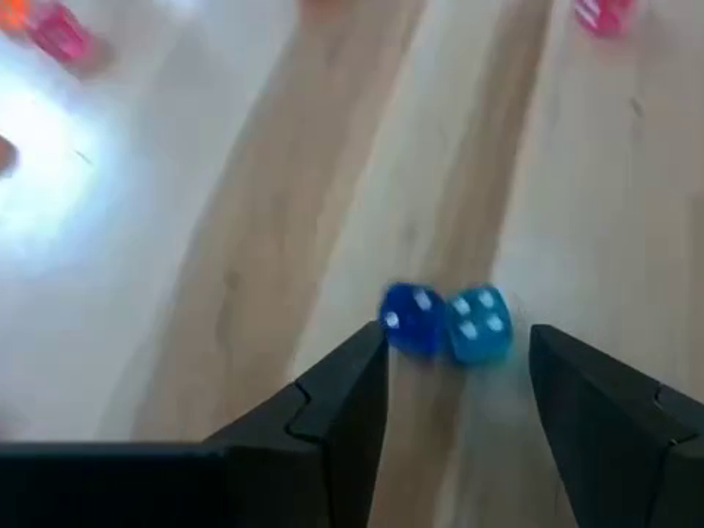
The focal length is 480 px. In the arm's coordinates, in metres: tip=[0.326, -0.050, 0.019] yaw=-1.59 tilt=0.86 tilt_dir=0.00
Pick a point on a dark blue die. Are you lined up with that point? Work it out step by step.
Dark blue die: at (399, 326)
Spot straight below the gripper: (457, 350)
Offset right in the picture ~ -0.013 m
Offset up in the picture ~ 0.004 m
Picture right, in the arm's axes = (cos(yaw), sin(yaw)) = (cos(-1.59), sin(-1.59)) = (-0.019, -1.000)
Picture up, in the arm's axes = (-sin(yaw), cos(yaw)) = (1.000, -0.019)
Move = offset right * picture right + offset up * picture up = -0.013 * (-0.019, -1.000) + 0.004 * (1.000, -0.019) = (0.004, 0.013) m
Target = tip + move = (0.326, -0.050) + (0.004, 0.013) = (0.330, -0.037) m
Distance to move = sqrt(0.004**2 + 0.013**2) = 0.014 m
Lined up (within 0.02 m)? 0.014 < 0.02, so yes
